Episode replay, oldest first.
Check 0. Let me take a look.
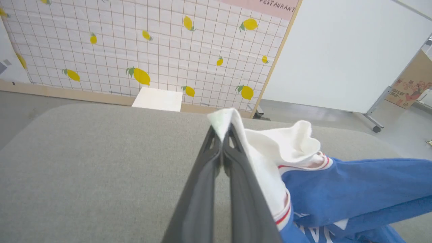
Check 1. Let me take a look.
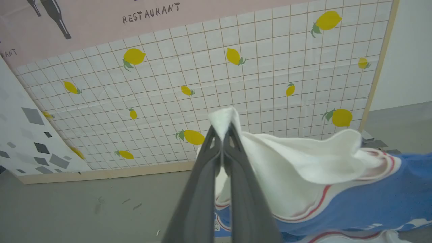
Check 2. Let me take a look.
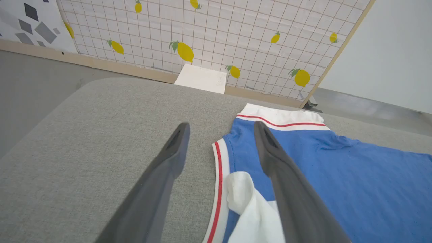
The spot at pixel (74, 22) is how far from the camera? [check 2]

0.735 meters

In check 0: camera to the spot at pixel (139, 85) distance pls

0.891 meters

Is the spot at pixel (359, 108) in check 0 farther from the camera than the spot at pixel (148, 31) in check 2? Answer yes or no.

yes

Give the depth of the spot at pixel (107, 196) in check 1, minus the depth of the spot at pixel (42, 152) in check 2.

0.575 meters

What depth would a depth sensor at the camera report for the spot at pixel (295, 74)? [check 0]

1.152 meters

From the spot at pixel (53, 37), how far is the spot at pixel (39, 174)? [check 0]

0.781 meters

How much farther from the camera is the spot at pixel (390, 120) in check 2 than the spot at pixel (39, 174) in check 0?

0.795 meters

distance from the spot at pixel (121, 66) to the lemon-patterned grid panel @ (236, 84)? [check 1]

0.388 meters

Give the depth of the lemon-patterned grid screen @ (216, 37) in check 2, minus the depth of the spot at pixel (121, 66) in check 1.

0.189 meters

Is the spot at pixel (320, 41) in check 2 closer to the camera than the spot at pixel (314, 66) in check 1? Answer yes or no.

no

